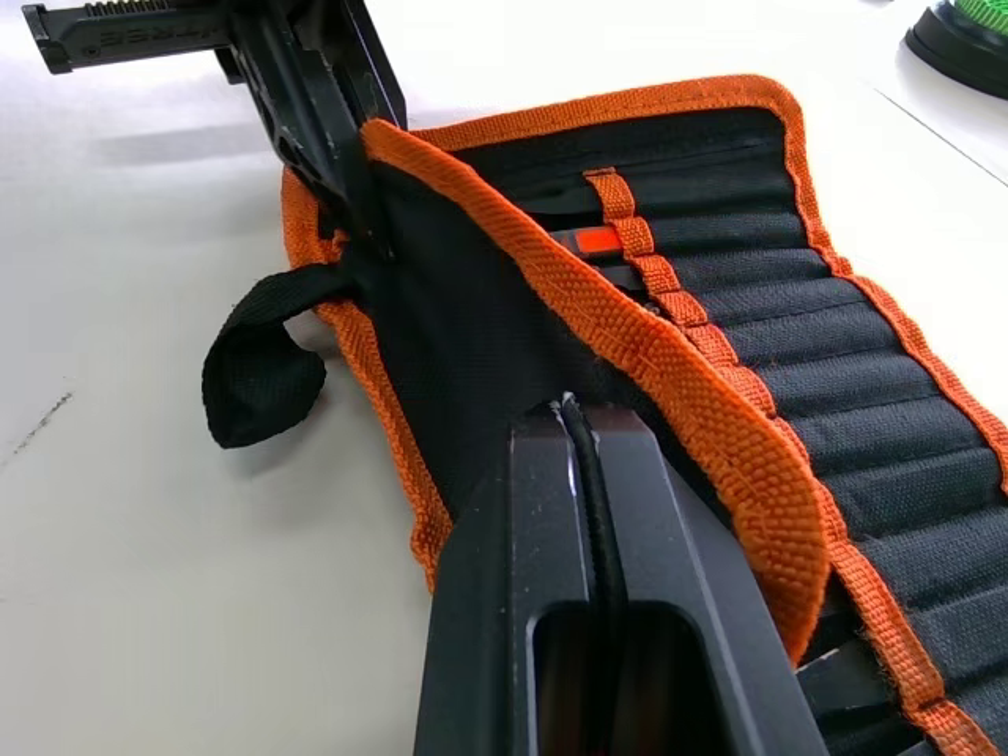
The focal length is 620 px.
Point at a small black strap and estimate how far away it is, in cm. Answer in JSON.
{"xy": [260, 378], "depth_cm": 12.8}
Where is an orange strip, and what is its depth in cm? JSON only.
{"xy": [753, 465], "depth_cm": 8.7}
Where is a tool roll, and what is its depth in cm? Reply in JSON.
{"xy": [624, 248], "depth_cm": 16.6}
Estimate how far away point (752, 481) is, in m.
0.087
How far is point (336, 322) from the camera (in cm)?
14.0
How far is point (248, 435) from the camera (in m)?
0.122
